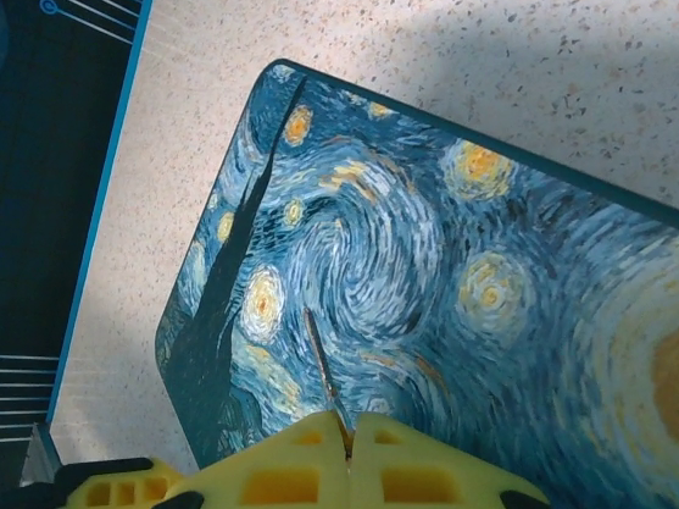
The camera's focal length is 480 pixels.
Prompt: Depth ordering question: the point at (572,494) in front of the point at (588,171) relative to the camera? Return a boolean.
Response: true

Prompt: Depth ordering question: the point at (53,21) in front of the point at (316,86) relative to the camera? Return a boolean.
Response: false

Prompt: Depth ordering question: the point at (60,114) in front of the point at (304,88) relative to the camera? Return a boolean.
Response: false

